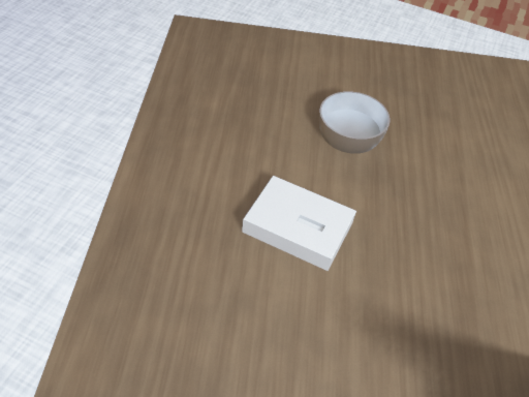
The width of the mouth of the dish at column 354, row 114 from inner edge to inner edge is 6.5 cm.
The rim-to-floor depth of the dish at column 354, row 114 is 2.0 cm.
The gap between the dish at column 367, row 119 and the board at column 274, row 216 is 7.3 cm.
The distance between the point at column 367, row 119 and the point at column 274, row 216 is 17.3 cm.
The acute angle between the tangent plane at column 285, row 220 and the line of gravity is 90 degrees.
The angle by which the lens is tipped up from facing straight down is 40 degrees.
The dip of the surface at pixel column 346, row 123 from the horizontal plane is 0 degrees.
